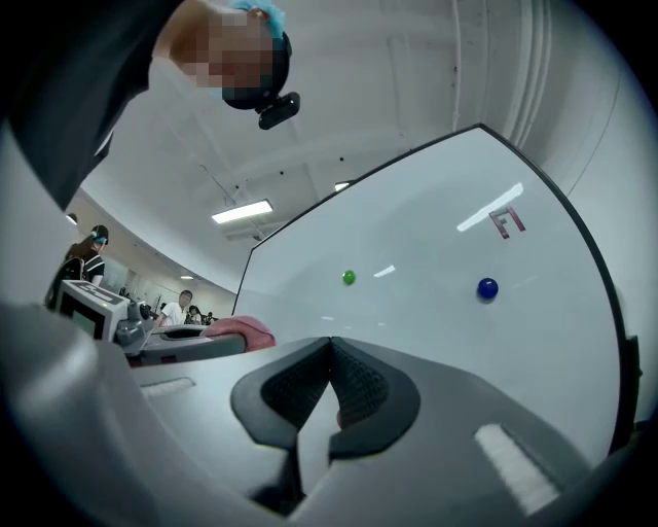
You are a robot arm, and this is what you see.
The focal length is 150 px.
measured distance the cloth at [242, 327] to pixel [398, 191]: 0.41 meters
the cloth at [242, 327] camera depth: 0.16 meters
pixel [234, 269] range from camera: 3.95 meters
